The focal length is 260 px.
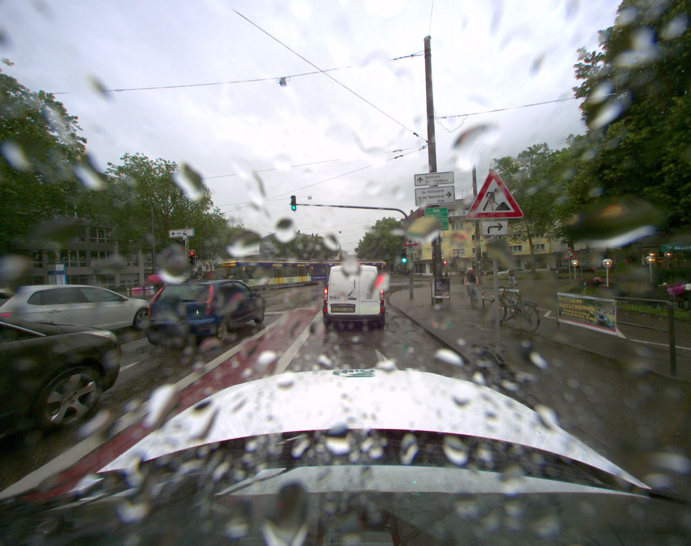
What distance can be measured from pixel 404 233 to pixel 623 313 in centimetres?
922

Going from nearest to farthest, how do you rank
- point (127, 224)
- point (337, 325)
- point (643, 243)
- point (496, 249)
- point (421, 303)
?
point (337, 325) < point (421, 303) < point (643, 243) < point (127, 224) < point (496, 249)

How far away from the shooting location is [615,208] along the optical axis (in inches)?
648

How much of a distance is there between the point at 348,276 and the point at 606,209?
709 inches

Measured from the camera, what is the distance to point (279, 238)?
261ft

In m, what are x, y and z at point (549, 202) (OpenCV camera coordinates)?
(22.76, -7.75, 29.52)

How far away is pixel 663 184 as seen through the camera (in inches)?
474

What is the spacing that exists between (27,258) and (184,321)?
158ft

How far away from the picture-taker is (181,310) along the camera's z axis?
5522 millimetres

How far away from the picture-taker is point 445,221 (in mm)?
11432

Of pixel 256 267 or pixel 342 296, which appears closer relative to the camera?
pixel 342 296

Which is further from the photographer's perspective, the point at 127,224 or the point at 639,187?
the point at 127,224

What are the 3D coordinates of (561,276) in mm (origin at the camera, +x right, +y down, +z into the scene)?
(25088, 575, 30733)

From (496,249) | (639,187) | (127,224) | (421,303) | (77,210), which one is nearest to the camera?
(421,303)

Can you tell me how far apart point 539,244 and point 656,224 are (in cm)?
4304

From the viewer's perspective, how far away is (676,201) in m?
11.9

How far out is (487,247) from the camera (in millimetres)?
53588

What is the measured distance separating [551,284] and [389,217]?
20297 mm

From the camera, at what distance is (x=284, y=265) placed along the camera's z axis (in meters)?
29.4

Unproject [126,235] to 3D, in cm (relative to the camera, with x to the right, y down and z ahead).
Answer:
(-2929, -467, 3387)

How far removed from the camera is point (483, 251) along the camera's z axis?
5365 centimetres

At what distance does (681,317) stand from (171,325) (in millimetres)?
15765

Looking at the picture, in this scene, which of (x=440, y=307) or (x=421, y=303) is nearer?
(x=440, y=307)
